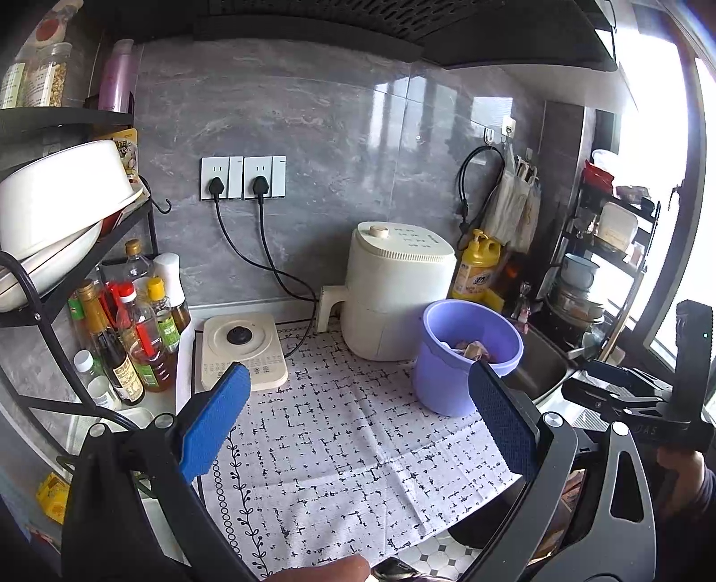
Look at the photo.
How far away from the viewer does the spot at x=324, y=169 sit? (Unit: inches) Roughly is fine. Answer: Roughly 22 in from the viewpoint.
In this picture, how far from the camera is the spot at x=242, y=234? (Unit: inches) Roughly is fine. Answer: I'd estimate 21 in.
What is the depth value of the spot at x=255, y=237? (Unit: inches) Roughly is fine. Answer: Estimated at 22 in.
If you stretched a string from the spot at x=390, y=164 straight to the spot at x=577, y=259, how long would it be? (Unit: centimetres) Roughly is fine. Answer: Close to 68 cm.
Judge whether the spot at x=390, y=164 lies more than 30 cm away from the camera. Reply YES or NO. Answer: YES
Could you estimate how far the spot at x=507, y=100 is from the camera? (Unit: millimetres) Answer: The camera is 609 mm from the spot at x=507, y=100.
